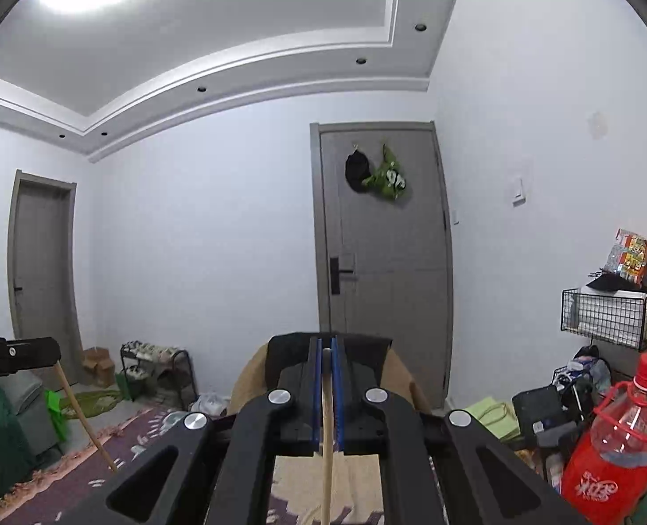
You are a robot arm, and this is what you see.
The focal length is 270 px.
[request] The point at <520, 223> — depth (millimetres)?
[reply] 830 millimetres
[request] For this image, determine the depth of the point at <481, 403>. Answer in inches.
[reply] 18.4 inches
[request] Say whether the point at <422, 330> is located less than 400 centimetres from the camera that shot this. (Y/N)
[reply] Y
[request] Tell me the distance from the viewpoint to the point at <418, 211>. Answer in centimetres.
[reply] 167.9 centimetres
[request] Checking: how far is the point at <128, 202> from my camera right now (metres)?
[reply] 1.889 metres
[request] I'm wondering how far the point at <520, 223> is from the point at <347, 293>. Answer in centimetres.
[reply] 113.1 centimetres
